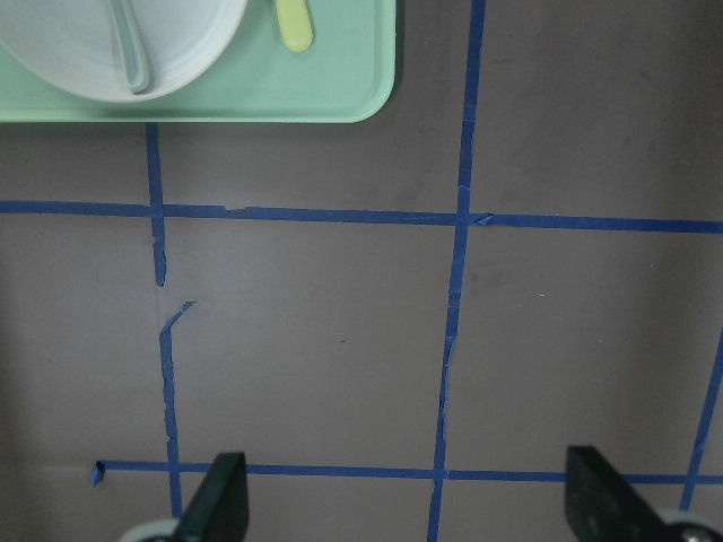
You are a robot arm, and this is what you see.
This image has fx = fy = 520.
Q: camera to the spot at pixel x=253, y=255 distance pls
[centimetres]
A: roughly 42.7cm
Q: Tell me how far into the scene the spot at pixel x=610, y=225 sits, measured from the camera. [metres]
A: roughly 0.423m
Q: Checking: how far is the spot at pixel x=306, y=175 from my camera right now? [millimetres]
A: roughly 410mm
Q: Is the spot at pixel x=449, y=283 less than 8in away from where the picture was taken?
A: no
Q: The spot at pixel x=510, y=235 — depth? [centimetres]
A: roughly 42.5cm
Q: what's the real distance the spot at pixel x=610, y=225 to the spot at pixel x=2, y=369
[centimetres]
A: roughly 52.8cm
